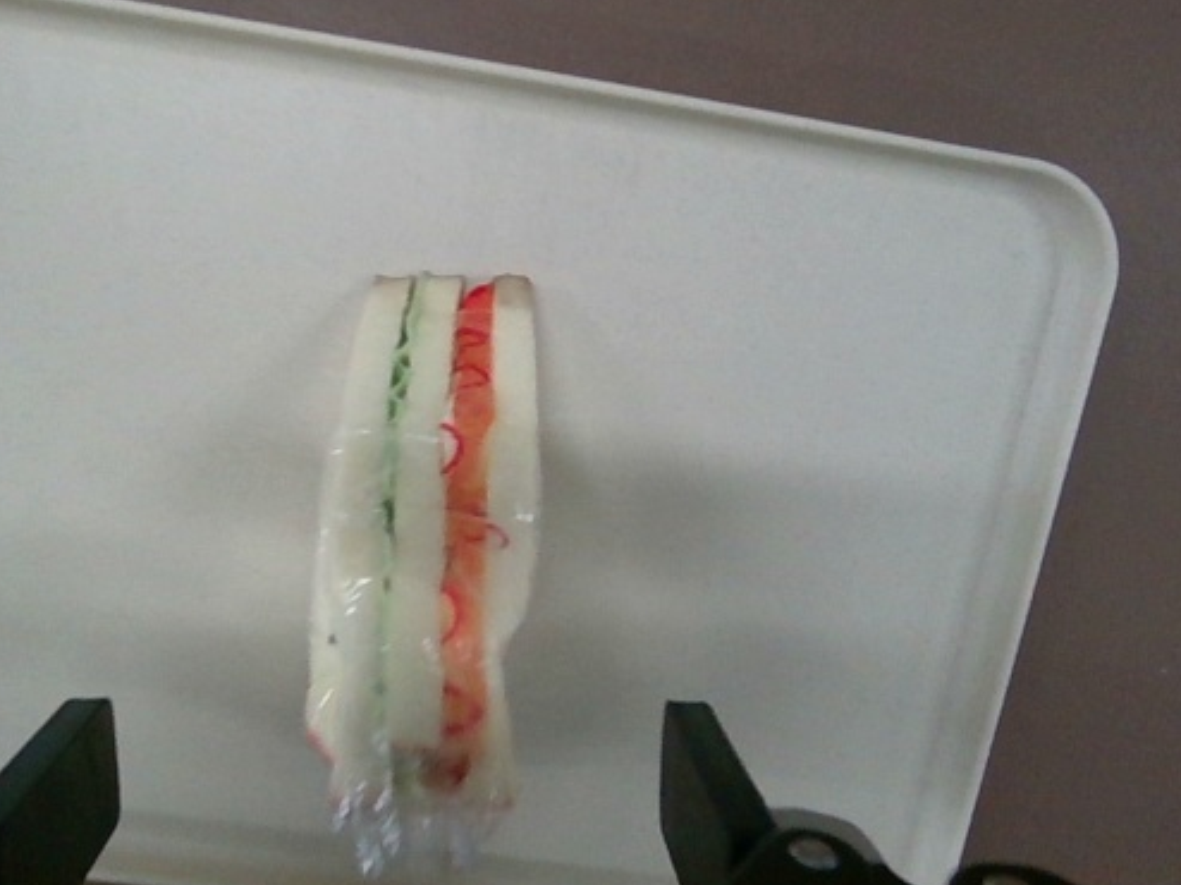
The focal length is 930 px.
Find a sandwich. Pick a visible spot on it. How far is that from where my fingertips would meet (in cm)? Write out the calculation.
Where the fingertips would meet: at (396, 714), depth ≈ 16.3 cm
Sandwich: at (424, 551), depth ≈ 21.6 cm
Forward = object depth − fingertip depth = 21.6 − 16.3 = 5.3 cm
Right of the fingertips ≈ 0.3 cm
Down from the fingertips ≈ -2.1 cm
Total distance = √(forward² + right² + down²) = √(5.3² + 0.3² + (-2.1)²) = 5.7 cm
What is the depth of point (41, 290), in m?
0.273
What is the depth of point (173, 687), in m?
0.295
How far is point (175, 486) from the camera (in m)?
0.284
